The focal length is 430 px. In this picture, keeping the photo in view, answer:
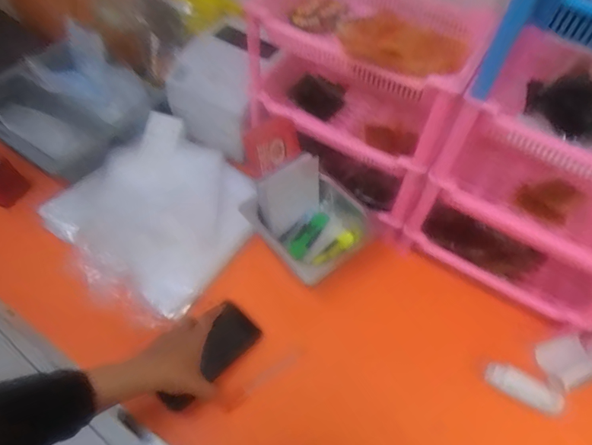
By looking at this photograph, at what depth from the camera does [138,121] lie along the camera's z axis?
0.734m

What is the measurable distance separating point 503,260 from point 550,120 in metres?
0.243

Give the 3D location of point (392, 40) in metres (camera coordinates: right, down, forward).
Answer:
(0.127, -0.239, 0.566)

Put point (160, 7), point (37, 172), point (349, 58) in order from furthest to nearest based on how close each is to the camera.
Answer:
point (160, 7), point (37, 172), point (349, 58)

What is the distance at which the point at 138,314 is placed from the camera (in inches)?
24.30

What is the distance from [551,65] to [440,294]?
36.9 cm

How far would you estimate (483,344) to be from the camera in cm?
72.2

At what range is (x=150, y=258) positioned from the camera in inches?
26.22

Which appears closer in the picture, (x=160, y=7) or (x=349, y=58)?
(x=349, y=58)

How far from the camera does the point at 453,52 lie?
0.559 meters

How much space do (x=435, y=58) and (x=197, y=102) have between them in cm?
40.9

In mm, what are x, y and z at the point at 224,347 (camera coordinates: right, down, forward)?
(-98, 170, 585)

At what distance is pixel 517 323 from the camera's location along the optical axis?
26.99 inches

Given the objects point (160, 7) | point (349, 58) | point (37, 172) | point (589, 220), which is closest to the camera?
point (349, 58)

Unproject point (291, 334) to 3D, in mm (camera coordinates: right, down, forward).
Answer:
(-8, 173, 668)

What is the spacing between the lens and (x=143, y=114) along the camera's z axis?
0.736 meters

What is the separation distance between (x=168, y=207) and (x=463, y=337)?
0.542m

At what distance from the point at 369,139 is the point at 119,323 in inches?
18.47

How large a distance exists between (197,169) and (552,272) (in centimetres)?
63.0

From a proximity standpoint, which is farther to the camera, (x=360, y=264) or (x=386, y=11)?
(x=360, y=264)

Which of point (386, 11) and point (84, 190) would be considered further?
point (84, 190)

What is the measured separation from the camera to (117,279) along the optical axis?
64.2 cm

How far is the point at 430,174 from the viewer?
0.588m
